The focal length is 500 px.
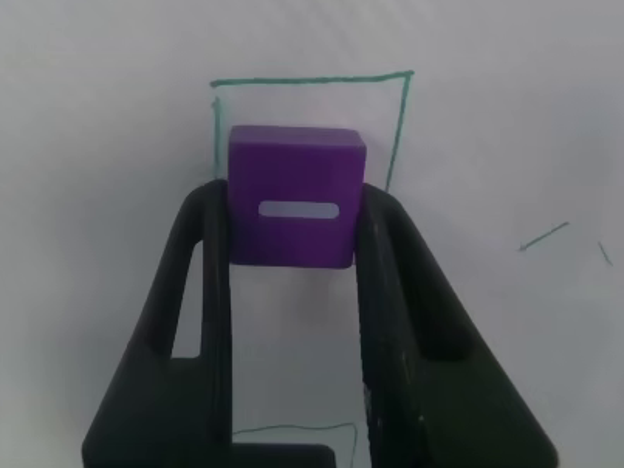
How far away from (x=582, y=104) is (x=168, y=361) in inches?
4.47

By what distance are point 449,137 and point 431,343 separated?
5.9 cm

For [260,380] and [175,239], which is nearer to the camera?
[175,239]

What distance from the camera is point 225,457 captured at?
62mm

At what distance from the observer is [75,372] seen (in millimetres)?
146

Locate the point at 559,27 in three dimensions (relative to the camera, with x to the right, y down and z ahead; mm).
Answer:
(55, -47, 119)

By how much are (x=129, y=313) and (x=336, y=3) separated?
0.098 metres

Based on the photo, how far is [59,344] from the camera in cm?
14.1

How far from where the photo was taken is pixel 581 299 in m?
0.156

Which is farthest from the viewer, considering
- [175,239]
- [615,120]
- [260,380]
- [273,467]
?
[260,380]

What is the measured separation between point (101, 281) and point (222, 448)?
85 mm

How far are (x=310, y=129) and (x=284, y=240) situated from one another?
0.027m

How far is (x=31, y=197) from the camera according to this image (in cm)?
12.0

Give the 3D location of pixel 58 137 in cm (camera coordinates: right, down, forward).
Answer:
(-6.1, -2.3, 11.4)

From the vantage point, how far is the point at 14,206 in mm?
121

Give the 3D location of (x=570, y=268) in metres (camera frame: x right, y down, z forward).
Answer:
(0.072, 0.010, 0.150)

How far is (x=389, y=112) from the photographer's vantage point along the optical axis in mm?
123

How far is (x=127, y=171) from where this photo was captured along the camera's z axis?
0.396ft

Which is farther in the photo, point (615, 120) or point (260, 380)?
point (260, 380)

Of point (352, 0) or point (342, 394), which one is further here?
point (342, 394)

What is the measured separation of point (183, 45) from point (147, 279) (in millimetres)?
63

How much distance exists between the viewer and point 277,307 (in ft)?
0.474

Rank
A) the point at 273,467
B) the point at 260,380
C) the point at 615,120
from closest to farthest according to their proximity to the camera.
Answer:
the point at 273,467 < the point at 615,120 < the point at 260,380
